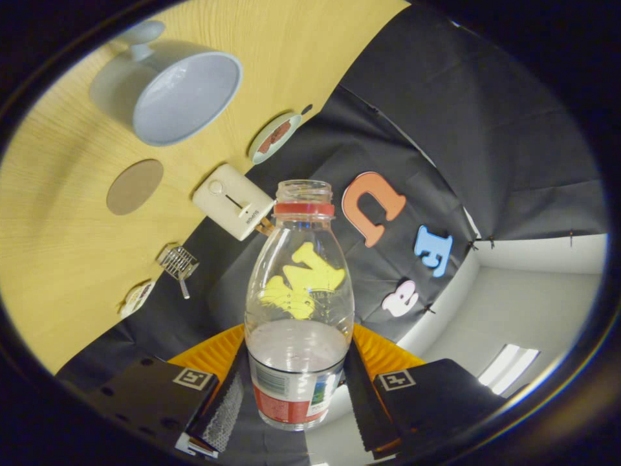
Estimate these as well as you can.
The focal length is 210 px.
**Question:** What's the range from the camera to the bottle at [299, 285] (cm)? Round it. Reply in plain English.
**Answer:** The camera is separated from the bottle at [299, 285] by 9 centimeters.

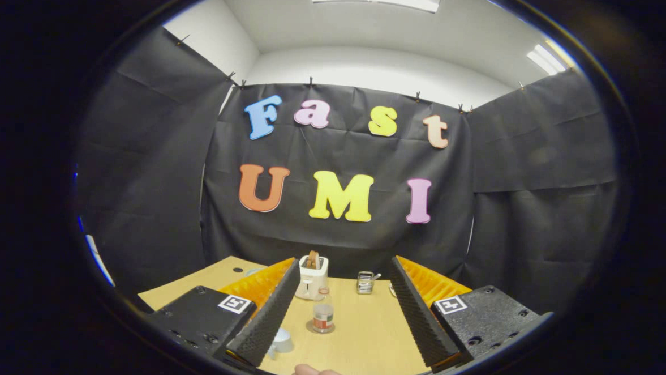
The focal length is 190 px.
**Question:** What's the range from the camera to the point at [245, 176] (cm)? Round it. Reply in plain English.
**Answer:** The camera is separated from the point at [245, 176] by 104 centimeters.

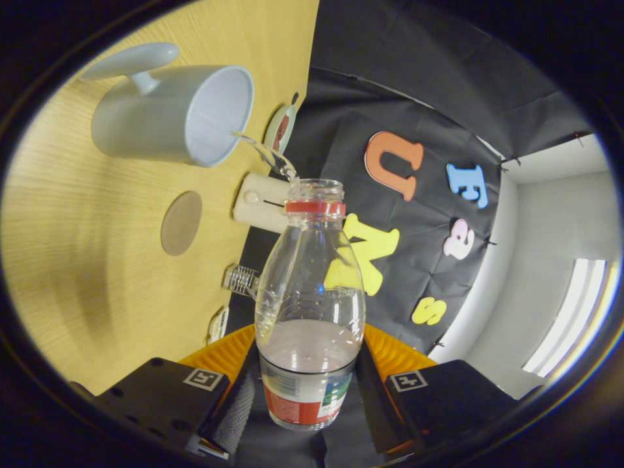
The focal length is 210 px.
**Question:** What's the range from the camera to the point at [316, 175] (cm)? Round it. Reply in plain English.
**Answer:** The camera is separated from the point at [316, 175] by 80 centimeters.

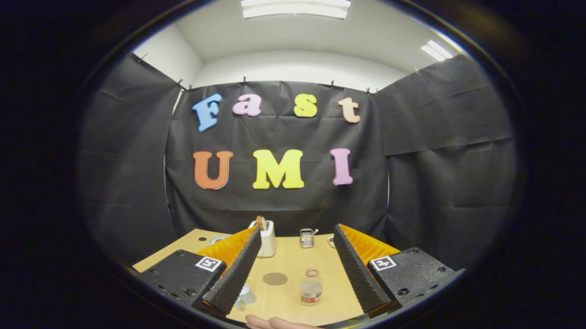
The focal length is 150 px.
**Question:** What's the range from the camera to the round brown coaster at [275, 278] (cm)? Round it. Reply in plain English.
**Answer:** The camera is separated from the round brown coaster at [275, 278] by 42 centimeters.

